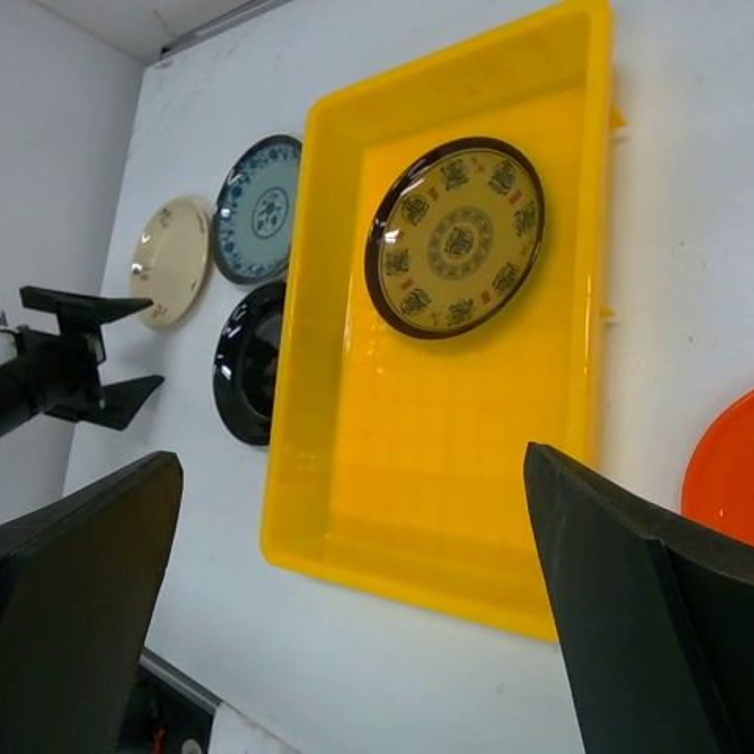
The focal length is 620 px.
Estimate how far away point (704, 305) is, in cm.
35.1
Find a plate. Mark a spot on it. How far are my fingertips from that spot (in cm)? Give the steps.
Where the fingertips would meet: at (352, 462), depth ≈ 14.9 cm
Plate: at (253, 215), depth ≈ 62.8 cm
Forward = object depth − fingertip depth = 62.8 − 14.9 = 47.9 cm
Right of the fingertips ≈ -11.7 cm
Down from the fingertips ≈ -18.7 cm
Distance = √(forward² + right² + down²) = √(47.9² + (-11.7)² + (-18.7)²) = 52.7 cm
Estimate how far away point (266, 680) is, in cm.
52.4
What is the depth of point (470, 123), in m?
0.47
